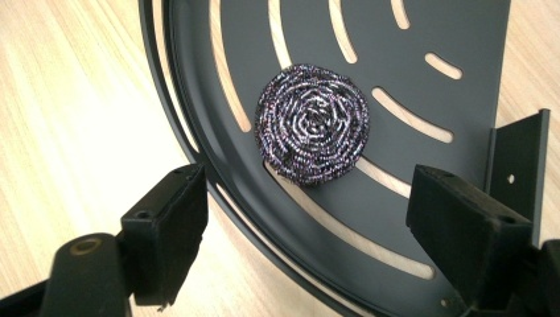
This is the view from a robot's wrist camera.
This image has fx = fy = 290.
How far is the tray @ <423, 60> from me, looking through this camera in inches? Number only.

7

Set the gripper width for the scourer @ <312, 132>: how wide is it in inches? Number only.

2

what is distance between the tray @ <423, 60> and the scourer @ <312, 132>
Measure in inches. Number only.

4

